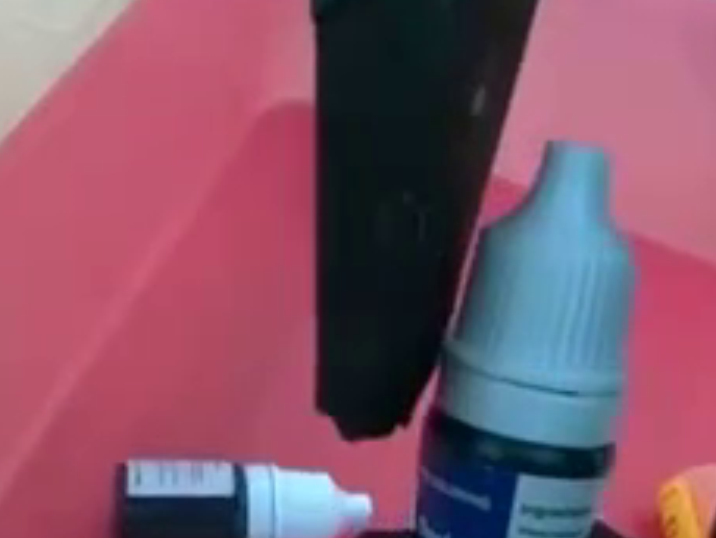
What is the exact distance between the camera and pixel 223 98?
9.96 inches

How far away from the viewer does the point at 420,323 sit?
8.4cm

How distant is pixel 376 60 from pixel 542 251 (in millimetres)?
20

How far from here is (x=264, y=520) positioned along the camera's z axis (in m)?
0.18

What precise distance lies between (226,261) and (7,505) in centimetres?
7.9

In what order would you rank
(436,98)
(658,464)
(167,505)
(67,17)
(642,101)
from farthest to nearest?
(67,17)
(642,101)
(658,464)
(167,505)
(436,98)

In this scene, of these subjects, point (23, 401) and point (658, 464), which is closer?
point (23, 401)

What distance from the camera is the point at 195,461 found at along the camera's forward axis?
0.19 meters

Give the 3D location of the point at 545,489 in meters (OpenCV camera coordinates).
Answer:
(0.015, 0.018, 0.081)

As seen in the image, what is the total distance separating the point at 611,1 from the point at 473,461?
0.610ft

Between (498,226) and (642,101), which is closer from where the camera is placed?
(498,226)

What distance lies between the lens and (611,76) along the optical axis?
25.5cm

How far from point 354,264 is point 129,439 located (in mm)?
136

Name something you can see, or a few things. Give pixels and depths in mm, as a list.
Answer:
- small food coloring bottle (520, 455): 80 mm
- white cap (295, 511): 188 mm
- grey cap (551, 254): 80 mm

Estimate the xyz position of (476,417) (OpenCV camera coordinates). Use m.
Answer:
(0.010, 0.012, 0.081)

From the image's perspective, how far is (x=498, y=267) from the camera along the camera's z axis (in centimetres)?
8.2

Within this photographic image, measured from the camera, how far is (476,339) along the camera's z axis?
82 mm

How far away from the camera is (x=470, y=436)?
0.08 m
